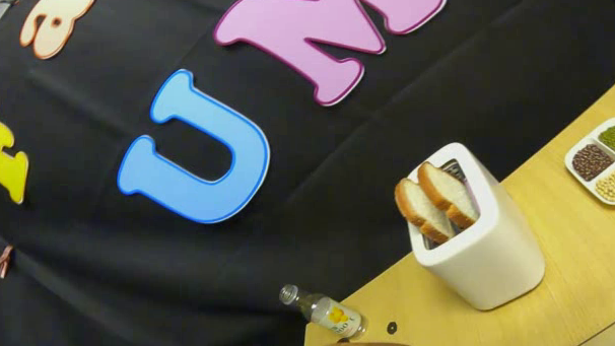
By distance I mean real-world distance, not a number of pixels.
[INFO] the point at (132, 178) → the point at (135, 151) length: 0.068 meters
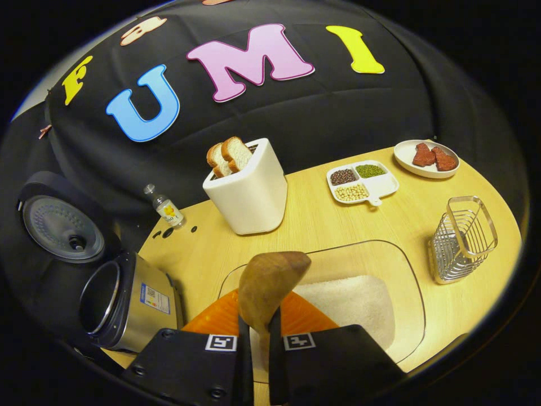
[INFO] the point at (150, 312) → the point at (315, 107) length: 0.717 meters
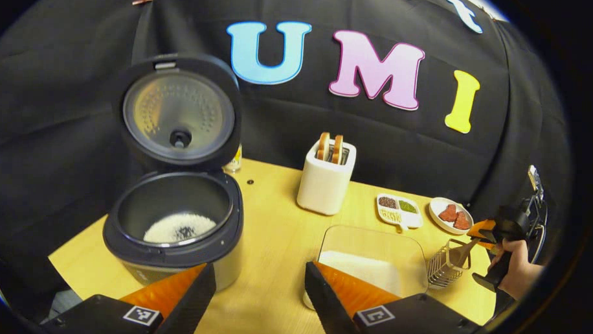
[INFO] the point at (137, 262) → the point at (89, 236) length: 0.331 meters
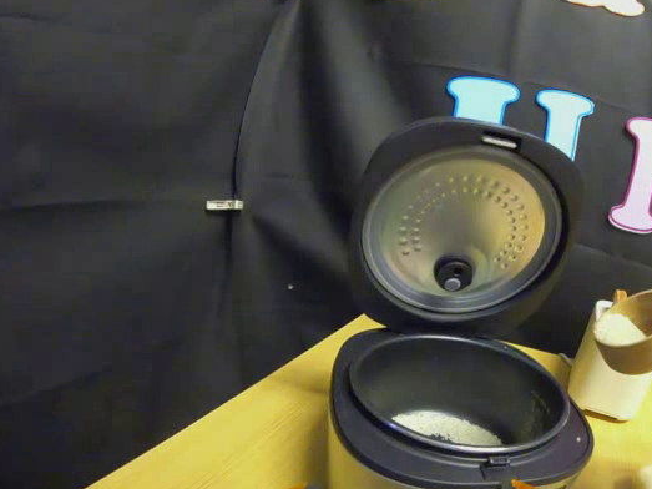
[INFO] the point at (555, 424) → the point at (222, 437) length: 0.371 meters
